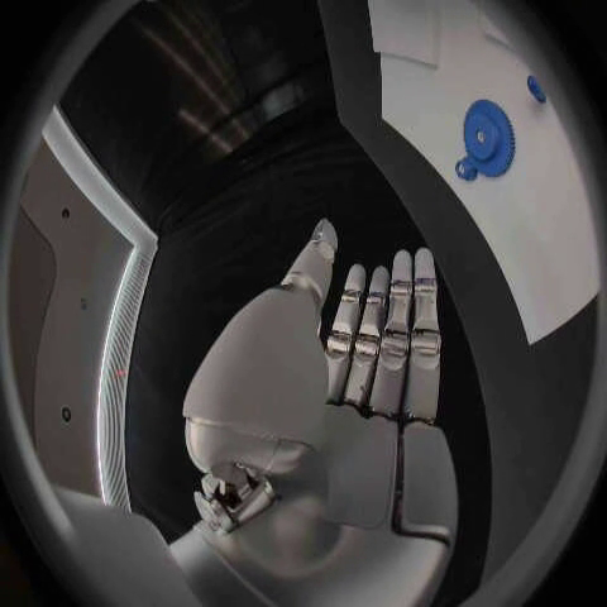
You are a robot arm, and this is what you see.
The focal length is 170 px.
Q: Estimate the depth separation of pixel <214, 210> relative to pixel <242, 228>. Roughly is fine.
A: 8 inches more distance.
